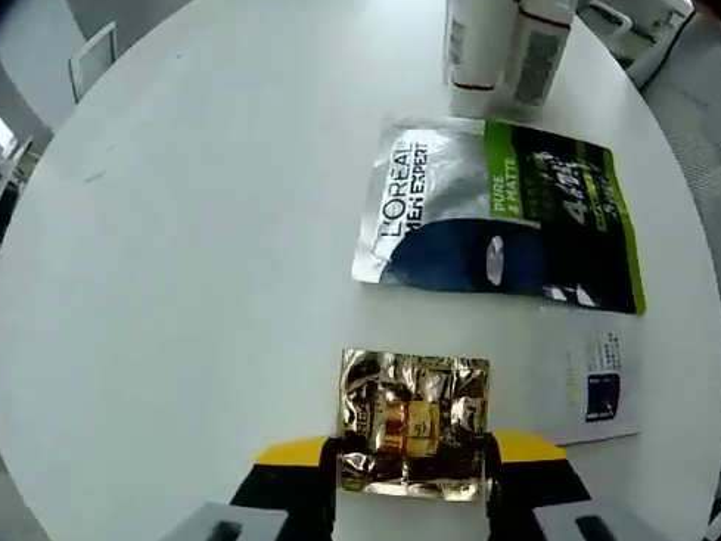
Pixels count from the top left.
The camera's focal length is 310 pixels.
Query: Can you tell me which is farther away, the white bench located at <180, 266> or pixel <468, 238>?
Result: In terms of distance to the camera, between the white bench located at <180, 266> and pixel <468, 238> the larger belongs to the white bench located at <180, 266>.
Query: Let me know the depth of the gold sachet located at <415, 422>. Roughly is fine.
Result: The estimated depth of the gold sachet located at <415, 422> from the camera is 114 mm.
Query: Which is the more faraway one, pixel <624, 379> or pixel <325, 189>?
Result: As for pixel <624, 379> and pixel <325, 189>, the farther away is pixel <325, 189>.
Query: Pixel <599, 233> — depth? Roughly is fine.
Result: The camera sees pixel <599, 233> at a depth of 134 mm.
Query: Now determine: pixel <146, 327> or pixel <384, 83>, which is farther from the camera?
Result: Between pixel <146, 327> and pixel <384, 83>, the one lying at greater depth is pixel <384, 83>.
